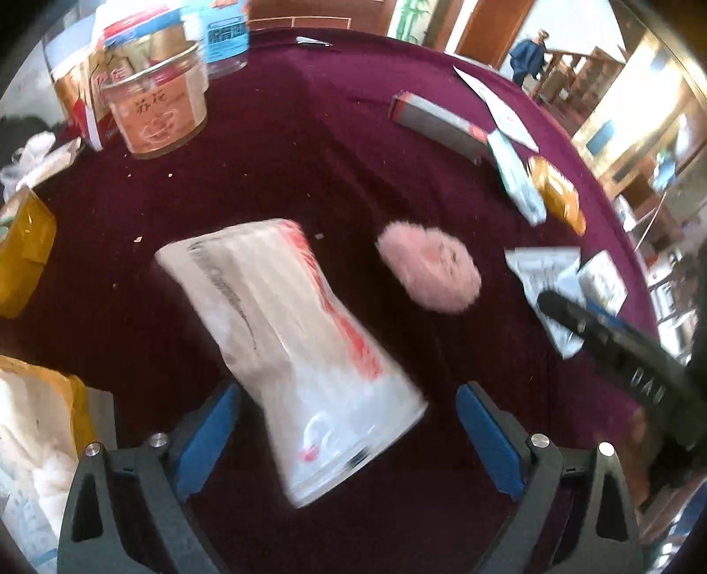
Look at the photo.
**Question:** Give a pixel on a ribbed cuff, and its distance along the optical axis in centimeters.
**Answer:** I don't see a ribbed cuff.

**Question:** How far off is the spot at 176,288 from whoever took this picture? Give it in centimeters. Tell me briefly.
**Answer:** Around 12.5 cm.

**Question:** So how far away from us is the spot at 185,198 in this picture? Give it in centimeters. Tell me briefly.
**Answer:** The camera is 14.5 cm from the spot at 185,198.

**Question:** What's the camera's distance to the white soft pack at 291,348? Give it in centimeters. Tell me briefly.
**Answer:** Roughly 9.4 cm.

